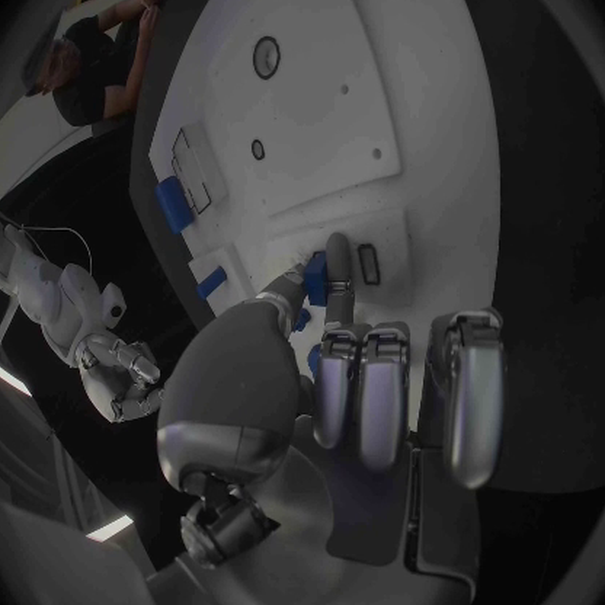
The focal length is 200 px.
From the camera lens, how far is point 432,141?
6.6 cm

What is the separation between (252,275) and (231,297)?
5.4 centimetres

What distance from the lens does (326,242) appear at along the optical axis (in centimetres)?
12.7

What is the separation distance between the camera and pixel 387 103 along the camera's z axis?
2.64 inches

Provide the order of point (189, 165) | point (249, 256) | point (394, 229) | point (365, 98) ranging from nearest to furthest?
point (365, 98) < point (394, 229) < point (189, 165) < point (249, 256)

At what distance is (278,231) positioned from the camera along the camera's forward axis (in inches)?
6.19

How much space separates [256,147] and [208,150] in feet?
0.216

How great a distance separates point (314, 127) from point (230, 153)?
87mm

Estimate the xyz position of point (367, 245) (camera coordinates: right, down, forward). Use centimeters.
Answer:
(3.8, -2.7, 10.8)

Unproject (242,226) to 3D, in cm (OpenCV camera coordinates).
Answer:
(-5.9, -6.0, 18.2)

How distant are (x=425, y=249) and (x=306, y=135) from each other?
8.4 cm

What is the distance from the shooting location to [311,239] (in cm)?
13.3

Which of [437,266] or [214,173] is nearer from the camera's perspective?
[437,266]

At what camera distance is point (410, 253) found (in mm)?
102

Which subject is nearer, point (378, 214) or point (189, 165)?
point (378, 214)

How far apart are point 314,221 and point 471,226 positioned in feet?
0.316

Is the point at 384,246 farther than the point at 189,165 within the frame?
No

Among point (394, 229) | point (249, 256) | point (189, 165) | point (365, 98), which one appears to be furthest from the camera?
point (249, 256)

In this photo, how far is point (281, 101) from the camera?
0.295 ft

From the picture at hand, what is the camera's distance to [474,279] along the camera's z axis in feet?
0.275

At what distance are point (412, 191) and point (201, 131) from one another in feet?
0.574

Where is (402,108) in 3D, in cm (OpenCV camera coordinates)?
(4.5, -7.2, 6.6)

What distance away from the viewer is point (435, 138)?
0.065 meters
